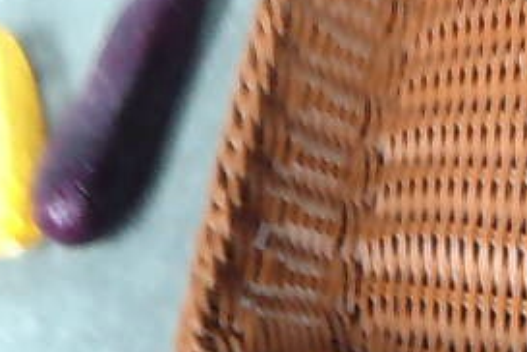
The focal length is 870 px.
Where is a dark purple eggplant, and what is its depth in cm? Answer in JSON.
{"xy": [101, 155], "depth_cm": 37.1}
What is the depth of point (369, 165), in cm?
32.3
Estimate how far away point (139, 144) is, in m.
0.382
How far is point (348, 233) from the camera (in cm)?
31.7
